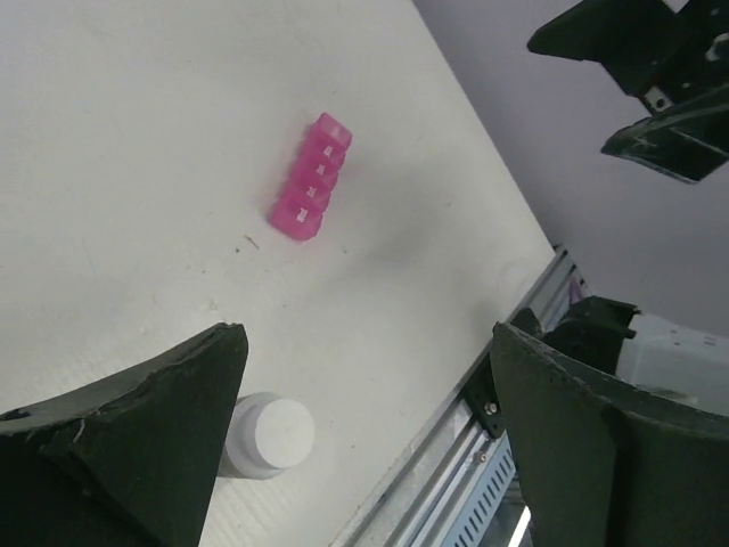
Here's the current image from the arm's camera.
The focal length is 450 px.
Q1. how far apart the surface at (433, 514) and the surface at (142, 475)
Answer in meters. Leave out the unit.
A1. 0.389

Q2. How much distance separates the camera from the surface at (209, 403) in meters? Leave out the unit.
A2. 0.119

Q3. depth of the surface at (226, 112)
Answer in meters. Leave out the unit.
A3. 0.401

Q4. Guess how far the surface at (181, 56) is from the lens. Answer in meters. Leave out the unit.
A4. 0.390

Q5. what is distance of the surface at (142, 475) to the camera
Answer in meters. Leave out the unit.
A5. 0.085

